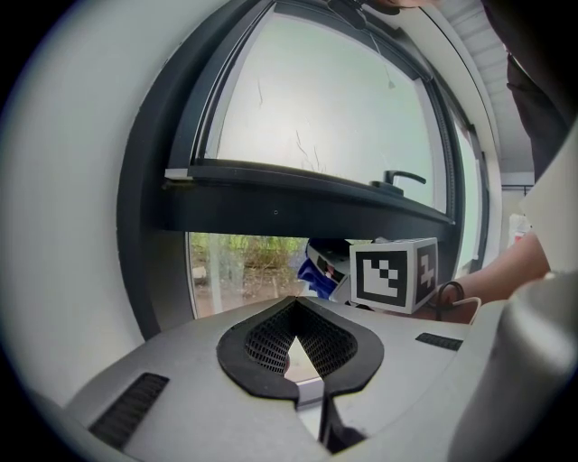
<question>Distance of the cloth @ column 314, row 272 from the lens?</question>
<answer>About 24.4 cm from the camera.</answer>
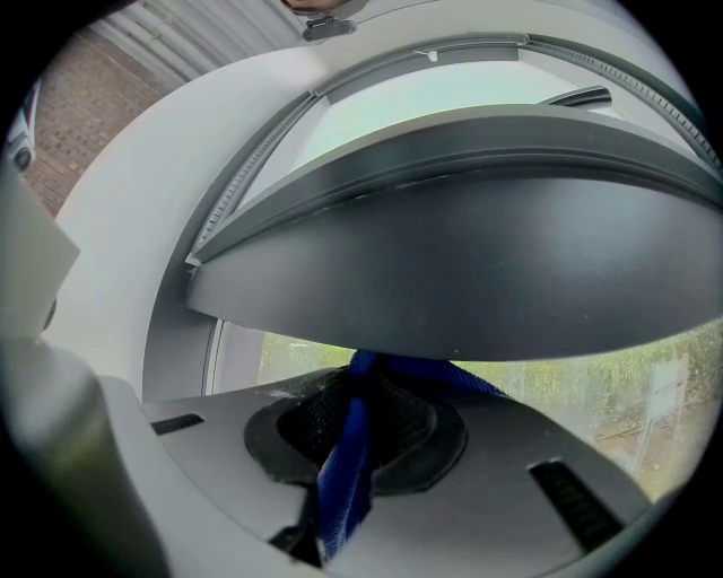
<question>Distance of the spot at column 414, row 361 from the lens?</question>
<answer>About 8.7 cm from the camera.</answer>
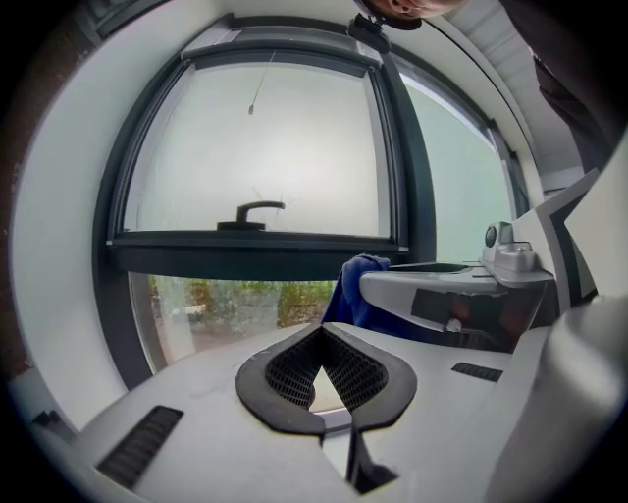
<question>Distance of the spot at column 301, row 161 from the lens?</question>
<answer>About 37.8 cm from the camera.</answer>
